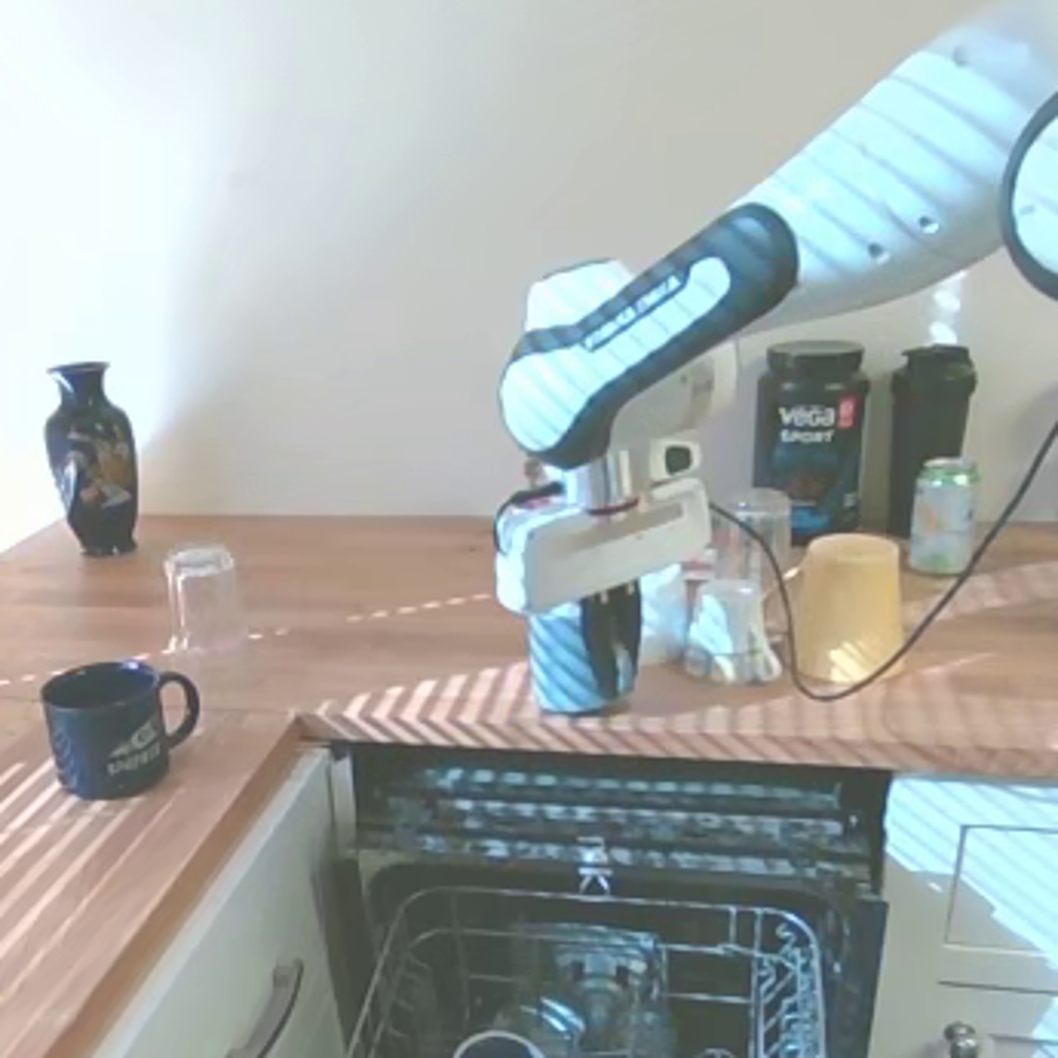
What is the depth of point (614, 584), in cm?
101.4
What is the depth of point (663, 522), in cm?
101.4
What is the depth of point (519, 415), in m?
0.84
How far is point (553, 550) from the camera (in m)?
0.97
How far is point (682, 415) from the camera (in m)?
0.86
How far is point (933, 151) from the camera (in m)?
0.60
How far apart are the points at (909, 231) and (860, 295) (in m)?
0.05
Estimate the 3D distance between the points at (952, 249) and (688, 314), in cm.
14.2
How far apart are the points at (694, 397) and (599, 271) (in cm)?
13.0
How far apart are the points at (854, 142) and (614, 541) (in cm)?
39.7
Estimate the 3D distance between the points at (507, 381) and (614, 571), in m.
0.22
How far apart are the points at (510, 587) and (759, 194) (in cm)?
36.7
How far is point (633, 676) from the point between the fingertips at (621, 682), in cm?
1.4
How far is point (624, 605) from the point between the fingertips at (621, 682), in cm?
7.2
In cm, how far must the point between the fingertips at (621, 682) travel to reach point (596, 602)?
8.6
